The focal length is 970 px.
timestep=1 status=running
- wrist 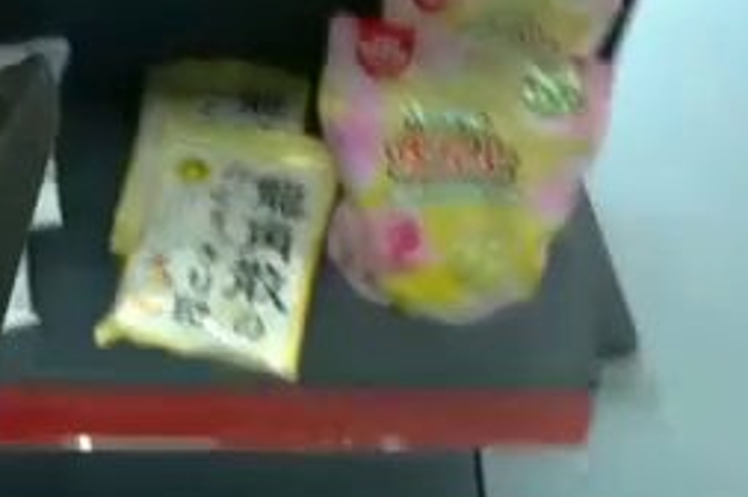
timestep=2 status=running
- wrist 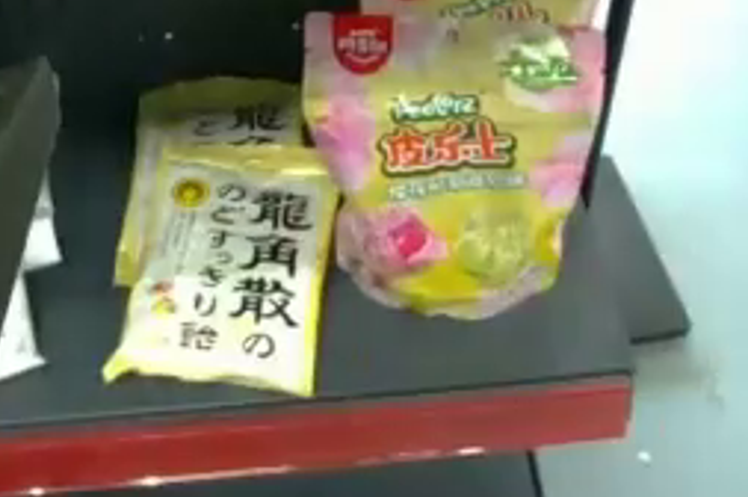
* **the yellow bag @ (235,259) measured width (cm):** 11.7
